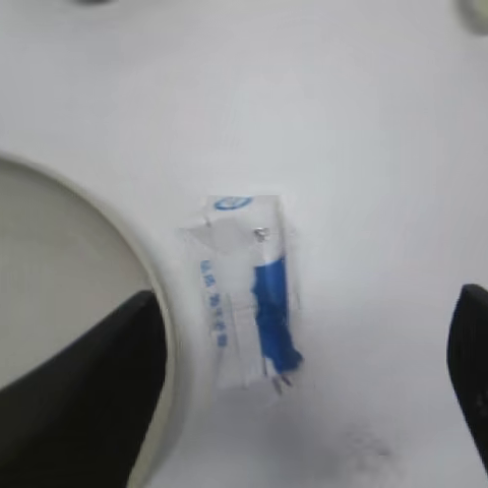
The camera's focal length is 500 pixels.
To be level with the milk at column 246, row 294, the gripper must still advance 5.8 inches.
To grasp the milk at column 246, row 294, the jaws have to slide left.
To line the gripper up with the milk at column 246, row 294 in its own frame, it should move 1.4 inches to the left and 3.2 inches down.
